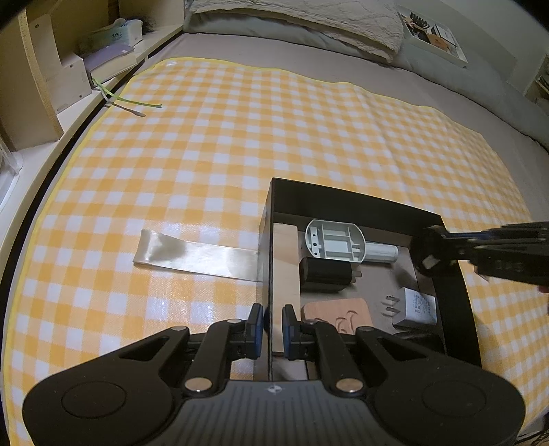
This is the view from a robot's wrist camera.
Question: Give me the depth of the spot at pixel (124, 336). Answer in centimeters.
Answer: roughly 18.0 cm

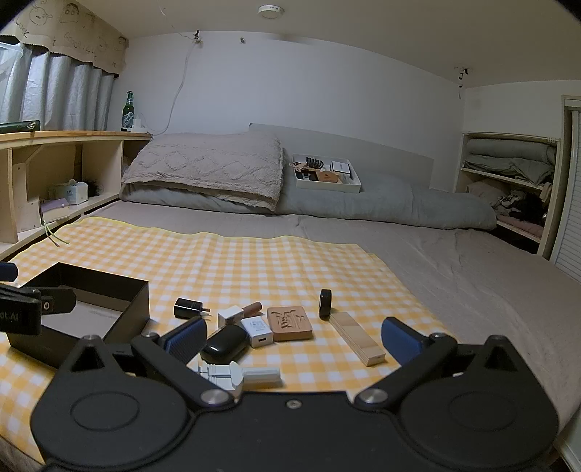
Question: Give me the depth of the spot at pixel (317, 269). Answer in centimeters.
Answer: roughly 67.7 cm

